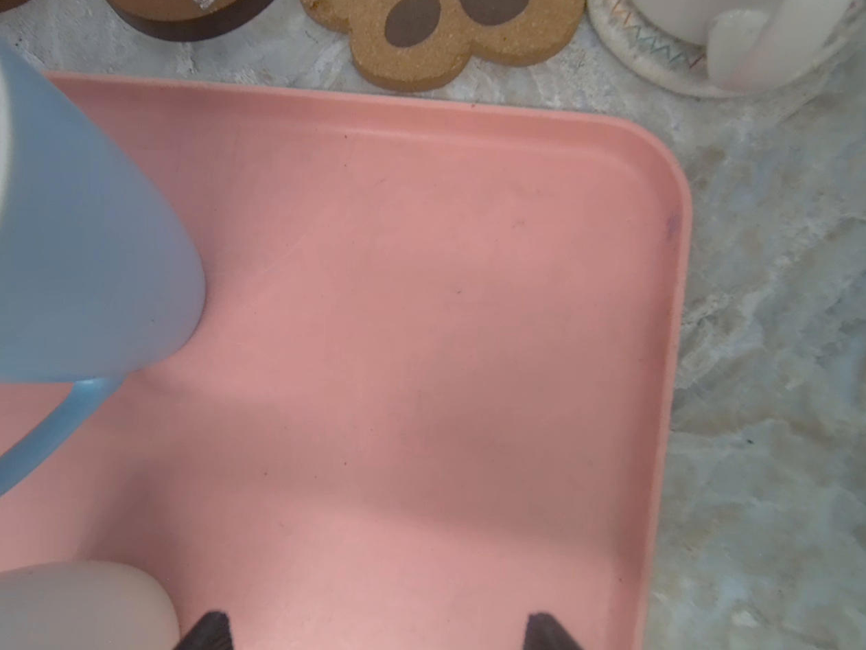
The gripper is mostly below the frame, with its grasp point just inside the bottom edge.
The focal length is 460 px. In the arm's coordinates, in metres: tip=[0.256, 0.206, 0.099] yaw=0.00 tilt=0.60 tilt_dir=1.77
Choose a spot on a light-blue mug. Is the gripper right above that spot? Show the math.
Light-blue mug: pixel (66, 279)
Going straight down, the gripper lands at: (414, 544)
Error right in the picture ≈ -0.082 m
Error up in the picture ≈ 0.074 m
Picture right, in the arm's axes = (cos(yaw), sin(yaw)) = (cos(0.00), sin(0.00)) = (1.000, 0.000)
Picture up, in the arm's axes = (-sin(yaw), cos(yaw)) = (0.000, 1.000)
Move = error right × picture right + error up × picture up = -0.082 × (1.000, 0.000) + 0.074 × (0.000, 1.000) = (-0.082, 0.074) m
Target = tip + move = (0.256, 0.206) + (-0.082, 0.074) = (0.174, 0.280) m
Length of the move = √((-0.082)² + 0.074²) = 0.110 m
Lined up (within 0.02 m)? 0.110 ≥ 0.02, so no
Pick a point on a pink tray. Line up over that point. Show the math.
Pink tray: pixel (381, 471)
Going straight down, the gripper lands at: (414, 544)
Error right in the picture ≈ -0.013 m
Error up in the picture ≈ 0.026 m
Picture right, in the arm's axes = (cos(yaw), sin(yaw)) = (cos(0.00), sin(0.00)) = (1.000, 0.000)
Picture up, in the arm's axes = (-sin(yaw), cos(yaw)) = (0.000, 1.000)
Move = error right × picture right + error up × picture up = -0.013 × (1.000, 0.000) + 0.026 × (0.000, 1.000) = (-0.013, 0.026) m
Target = tip + move = (0.256, 0.206) + (-0.013, 0.026) = (0.243, 0.232) m
Length of the move = √((-0.013)² + 0.026²) = 0.029 m
Lined up before moving (within 0.02 m)? 0.029 ≥ 0.02, so no
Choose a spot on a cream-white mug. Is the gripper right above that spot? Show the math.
Cream-white mug: pixel (734, 7)
Going straight down, the gripper lands at: (414, 544)
Error right in the picture ≈ 0.108 m
Error up in the picture ≈ 0.171 m
Picture right, in the arm's axes = (cos(yaw), sin(yaw)) = (cos(0.00), sin(0.00)) = (1.000, 0.000)
Picture up, in the arm's axes = (-sin(yaw), cos(yaw)) = (0.000, 1.000)
Move = error right × picture right + error up × picture up = 0.108 × (1.000, 0.000) + 0.171 × (0.000, 1.000) = (0.108, 0.171) m
Target = tip + move = (0.256, 0.206) + (0.108, 0.171) = (0.364, 0.377) m
Length of the move = √(0.108² + 0.171²) = 0.202 m
Lined up (within 0.02 m)? 0.202 ≥ 0.02, so no
